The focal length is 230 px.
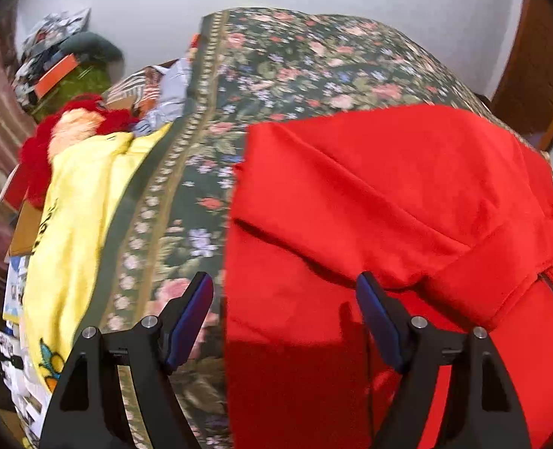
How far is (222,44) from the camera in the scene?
367mm

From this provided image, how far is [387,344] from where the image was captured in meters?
0.071

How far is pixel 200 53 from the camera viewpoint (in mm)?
368

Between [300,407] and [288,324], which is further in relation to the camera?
[288,324]

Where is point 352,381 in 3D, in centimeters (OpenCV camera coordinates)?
(4.6, 9.9, 11.3)

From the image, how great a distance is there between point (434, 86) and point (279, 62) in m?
0.309

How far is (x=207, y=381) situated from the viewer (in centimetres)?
11.4

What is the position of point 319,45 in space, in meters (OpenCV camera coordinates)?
(0.096, -0.418, 0.413)

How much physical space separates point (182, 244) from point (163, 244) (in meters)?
0.017

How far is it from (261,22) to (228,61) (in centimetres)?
17.5

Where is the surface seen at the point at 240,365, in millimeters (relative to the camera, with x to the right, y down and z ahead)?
(-22, 86, 121)

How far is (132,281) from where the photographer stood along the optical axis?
0.480 ft

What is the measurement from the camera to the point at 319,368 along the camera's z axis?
0.120 meters

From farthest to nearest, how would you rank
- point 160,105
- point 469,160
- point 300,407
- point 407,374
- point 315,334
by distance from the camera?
1. point 160,105
2. point 469,160
3. point 315,334
4. point 300,407
5. point 407,374

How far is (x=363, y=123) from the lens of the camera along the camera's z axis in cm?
21.7

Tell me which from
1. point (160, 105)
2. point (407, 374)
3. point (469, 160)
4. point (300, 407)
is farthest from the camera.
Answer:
point (160, 105)

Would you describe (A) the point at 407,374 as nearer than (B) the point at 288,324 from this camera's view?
Yes

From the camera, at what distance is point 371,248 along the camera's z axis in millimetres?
155

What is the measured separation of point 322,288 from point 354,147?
0.137m

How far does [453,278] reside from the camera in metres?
0.121

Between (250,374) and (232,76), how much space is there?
1.506ft

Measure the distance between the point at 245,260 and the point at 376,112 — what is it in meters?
0.210
